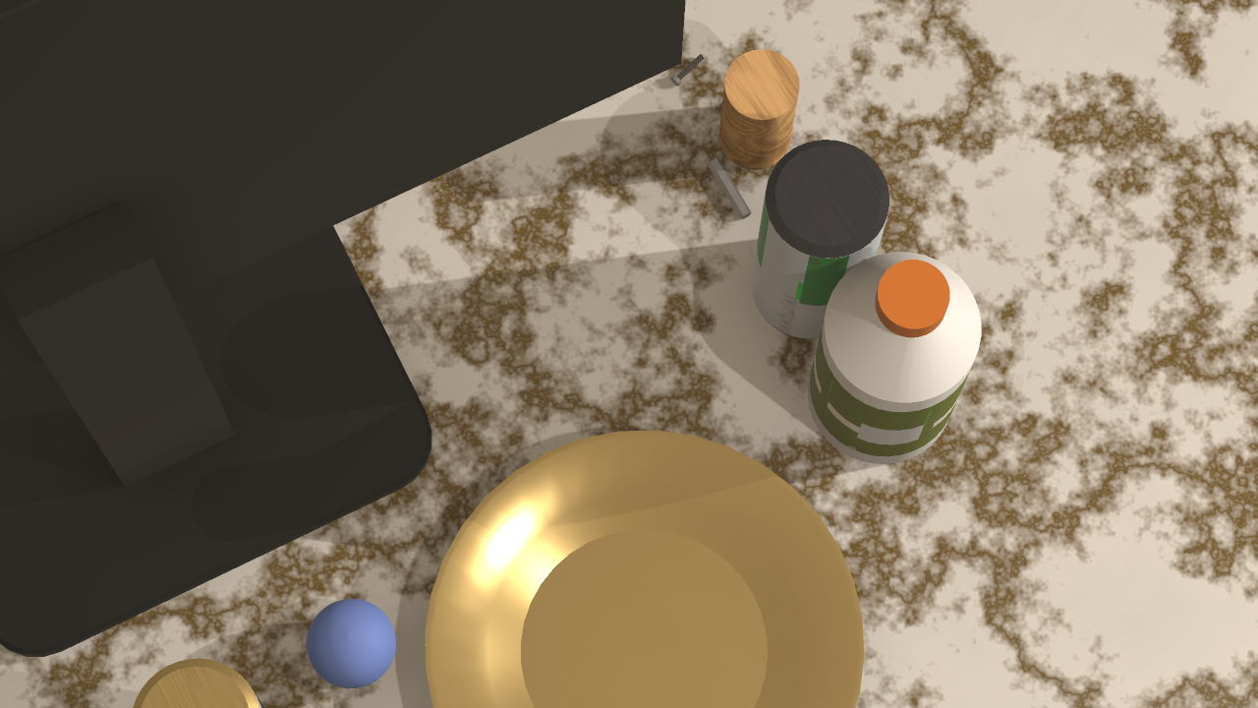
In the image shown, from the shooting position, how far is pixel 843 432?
1392 mm

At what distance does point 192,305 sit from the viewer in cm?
143.1

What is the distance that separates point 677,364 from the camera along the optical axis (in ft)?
4.71

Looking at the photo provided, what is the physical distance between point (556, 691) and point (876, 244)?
24.9 centimetres

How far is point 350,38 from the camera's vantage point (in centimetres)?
112.4

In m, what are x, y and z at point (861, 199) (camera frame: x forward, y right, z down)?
(1.317, 0.099, -0.066)

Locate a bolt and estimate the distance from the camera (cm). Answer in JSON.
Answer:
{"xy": [686, 71], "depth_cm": 147.0}

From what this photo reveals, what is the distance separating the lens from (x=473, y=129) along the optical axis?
4.179ft

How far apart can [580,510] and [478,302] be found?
0.11 meters

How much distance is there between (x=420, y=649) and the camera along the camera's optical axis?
139.8 centimetres

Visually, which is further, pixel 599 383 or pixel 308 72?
pixel 599 383

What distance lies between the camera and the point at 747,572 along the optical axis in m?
1.40

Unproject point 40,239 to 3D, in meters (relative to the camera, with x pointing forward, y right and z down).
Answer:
(1.156, -0.219, -0.043)

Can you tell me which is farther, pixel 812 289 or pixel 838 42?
pixel 838 42

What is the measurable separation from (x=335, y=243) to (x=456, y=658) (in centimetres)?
20.5

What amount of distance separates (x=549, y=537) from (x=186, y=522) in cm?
16.5

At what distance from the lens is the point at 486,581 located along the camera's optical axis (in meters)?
1.39

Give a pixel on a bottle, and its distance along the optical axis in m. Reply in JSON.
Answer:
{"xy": [892, 356], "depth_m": 1.301}

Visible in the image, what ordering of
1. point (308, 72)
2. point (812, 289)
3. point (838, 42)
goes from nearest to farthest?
point (308, 72) → point (812, 289) → point (838, 42)
